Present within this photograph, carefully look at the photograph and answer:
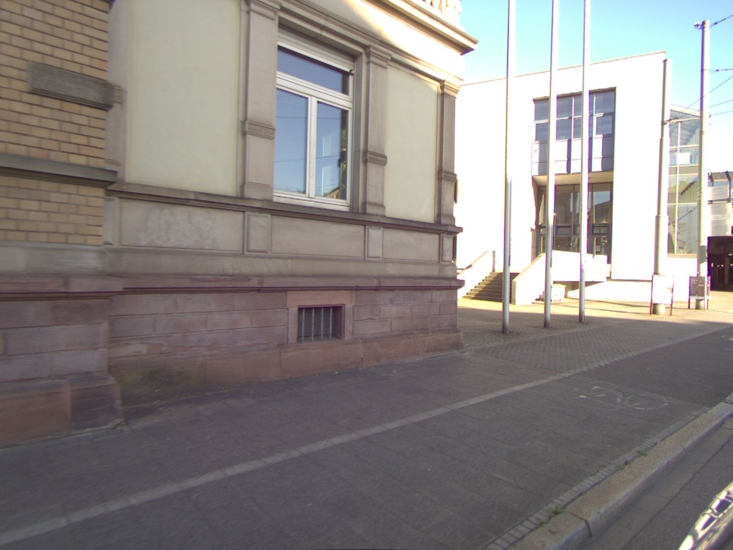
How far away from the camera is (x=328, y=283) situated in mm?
5808

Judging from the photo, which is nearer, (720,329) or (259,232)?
(259,232)

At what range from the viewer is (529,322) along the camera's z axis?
38.3ft

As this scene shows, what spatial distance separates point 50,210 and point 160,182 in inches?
48.3

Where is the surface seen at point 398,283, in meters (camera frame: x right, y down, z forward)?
(0.47, 0.12, 6.64)

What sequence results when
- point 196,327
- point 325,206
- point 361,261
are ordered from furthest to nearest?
point 361,261 → point 325,206 → point 196,327

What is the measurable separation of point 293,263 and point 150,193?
1.79m

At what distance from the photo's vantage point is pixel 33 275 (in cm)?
338

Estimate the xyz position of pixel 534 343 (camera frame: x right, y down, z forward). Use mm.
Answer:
(3060, 1204, 8302)

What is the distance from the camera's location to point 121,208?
4358 mm

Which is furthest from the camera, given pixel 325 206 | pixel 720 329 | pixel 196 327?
pixel 720 329

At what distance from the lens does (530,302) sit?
1736 centimetres

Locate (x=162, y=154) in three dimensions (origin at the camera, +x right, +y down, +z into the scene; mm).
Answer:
(-2108, -1197, 4671)

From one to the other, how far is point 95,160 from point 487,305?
14.3 m

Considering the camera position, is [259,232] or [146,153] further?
[259,232]

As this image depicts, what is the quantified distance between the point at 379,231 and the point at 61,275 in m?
3.99

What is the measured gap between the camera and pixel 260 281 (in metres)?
5.19

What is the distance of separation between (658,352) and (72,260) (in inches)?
338

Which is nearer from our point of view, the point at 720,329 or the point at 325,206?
the point at 325,206

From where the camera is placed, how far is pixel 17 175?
338 centimetres

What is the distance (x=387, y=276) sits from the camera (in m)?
6.45

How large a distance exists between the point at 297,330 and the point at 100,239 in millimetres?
2370

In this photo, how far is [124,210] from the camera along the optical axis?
14.3ft
